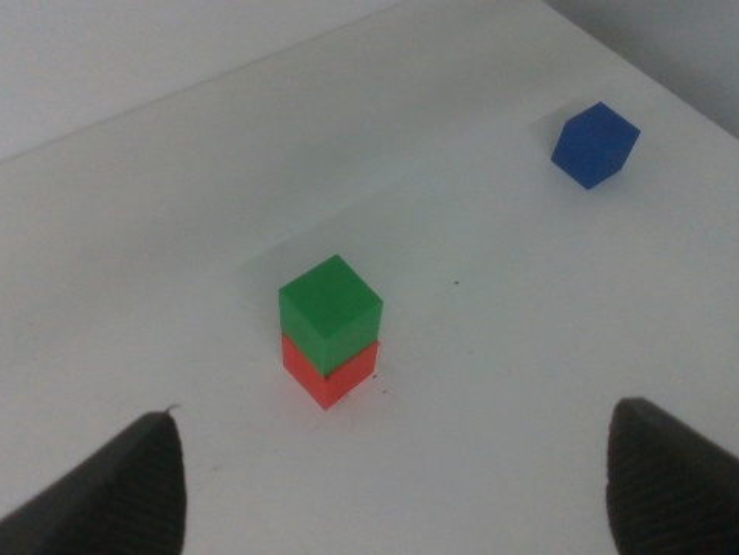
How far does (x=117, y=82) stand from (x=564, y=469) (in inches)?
20.90

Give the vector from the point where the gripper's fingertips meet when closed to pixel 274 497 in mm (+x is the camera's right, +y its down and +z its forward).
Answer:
(-70, 121, 365)

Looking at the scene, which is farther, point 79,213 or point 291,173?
point 291,173

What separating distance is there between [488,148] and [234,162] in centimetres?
25.3

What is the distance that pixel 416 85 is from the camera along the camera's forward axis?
0.76 meters

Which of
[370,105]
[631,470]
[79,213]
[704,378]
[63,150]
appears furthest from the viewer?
[370,105]

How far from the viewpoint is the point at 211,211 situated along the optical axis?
0.64 metres

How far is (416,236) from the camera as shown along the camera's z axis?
0.63m

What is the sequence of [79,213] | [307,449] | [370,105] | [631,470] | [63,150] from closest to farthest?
1. [631,470]
2. [307,449]
3. [79,213]
4. [63,150]
5. [370,105]

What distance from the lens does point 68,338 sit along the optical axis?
0.55 meters

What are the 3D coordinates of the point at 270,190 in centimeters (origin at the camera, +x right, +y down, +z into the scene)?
(-9.4, -8.3, 66.1)

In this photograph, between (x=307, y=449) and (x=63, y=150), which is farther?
(x=63, y=150)

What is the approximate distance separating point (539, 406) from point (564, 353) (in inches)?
2.13

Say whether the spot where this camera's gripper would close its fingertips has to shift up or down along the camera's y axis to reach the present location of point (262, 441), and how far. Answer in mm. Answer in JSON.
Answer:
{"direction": "down", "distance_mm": 88}

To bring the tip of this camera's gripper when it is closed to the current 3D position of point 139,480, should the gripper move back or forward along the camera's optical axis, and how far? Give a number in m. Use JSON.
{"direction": "back", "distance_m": 0.021}

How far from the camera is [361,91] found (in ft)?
2.45

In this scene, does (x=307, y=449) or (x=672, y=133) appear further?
(x=672, y=133)

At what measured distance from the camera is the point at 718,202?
683 millimetres

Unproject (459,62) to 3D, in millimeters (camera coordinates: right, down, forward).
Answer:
(101, -241, 783)

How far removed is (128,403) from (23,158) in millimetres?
289

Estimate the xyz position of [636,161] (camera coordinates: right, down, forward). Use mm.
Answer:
(271, -118, 709)

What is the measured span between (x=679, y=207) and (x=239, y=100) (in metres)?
0.46

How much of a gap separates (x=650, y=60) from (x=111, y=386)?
0.76 metres

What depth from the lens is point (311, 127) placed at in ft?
2.34

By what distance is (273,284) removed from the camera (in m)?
0.60

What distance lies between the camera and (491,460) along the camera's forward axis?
20.14 inches

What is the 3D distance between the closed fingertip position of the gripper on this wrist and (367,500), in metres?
0.39
